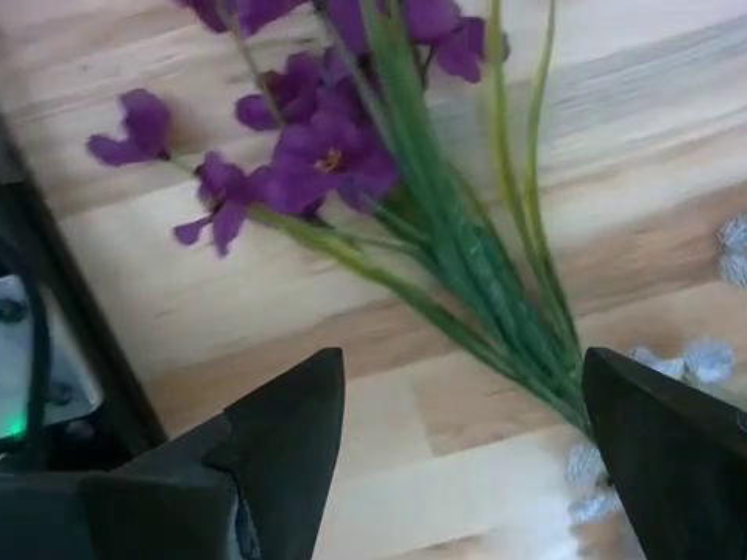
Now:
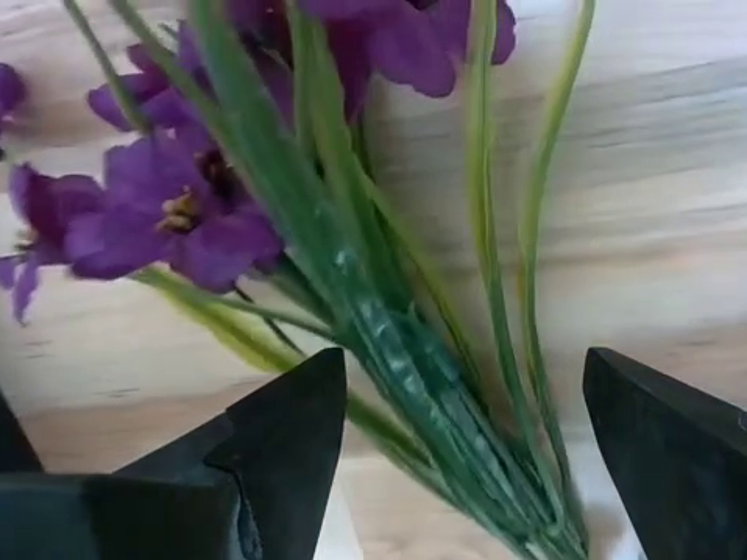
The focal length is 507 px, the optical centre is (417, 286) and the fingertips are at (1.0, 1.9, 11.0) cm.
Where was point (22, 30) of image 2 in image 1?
[170, 72]
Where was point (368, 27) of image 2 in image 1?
[433, 44]
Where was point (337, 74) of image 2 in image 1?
[418, 75]
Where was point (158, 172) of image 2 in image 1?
[312, 142]
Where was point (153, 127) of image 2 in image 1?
[296, 119]
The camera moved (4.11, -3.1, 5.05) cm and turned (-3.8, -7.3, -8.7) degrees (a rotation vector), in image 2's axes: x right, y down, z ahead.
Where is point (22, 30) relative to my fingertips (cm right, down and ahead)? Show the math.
In image 1: (170, 72)
Lens distortion: small
Without the rotation = (170, 72) rotated by (3.8, 7.3, 8.7) degrees = (275, 13)
Parallax in x = 275 - 22 = 253 px
Pixels from centre = 275 - 417 = -142 px
Depth = (focal length · move right - pixels from centre · move ahead) / parallax = (507 · 4.11 - (-142) · 5.05) / 253 = (2083.77 - (-717.1)) / 253 = 2800.87 / 253 = 11.1 cm
Right of the camera ≈ -8.8 cm
Down from the camera ≈ -5.7 cm
From the fingertips = (right, down, depth) - fingertips = (-8.8, -5.7, 11.1) - (1.0, 1.9, 11.0) = (-9.8, -7.6, 0.1) cm
Between the fingers? no
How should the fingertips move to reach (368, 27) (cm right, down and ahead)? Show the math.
In image 1: (433, 44)
Lens distortion: small
Without the rotation = (433, 44) rotated by (3.8, 7.3, 8.7) degrees = (541, 7)
Parallax in x = 541 - 368 = 173 px
Pixels from centre = 541 - 417 = 124 px
Depth = (focal length · move right - pixels from centre · move ahead) / parallax = (507 · 4.11 - 124 · 5.05) / 173 = (2083.77 - 626.2) / 173 = 1457.57 / 173 = 8.4 cm
Right of the camera = (x - centre x) · depth / focal length = (368 - 417) · 8.4 / 507 = -0.8 cm
Down from the camera = (y - centre y) · depth / focal length = (27 - 286) · 8.4 / 507 = -4.3 cm
From the fingertips = (right, down, depth) - fingertips = (-0.8, -4.3, 8.4) - (1.0, 1.9, 11.0) = (-1.8, -6.2, -2.6) cm
Between the fingers? no
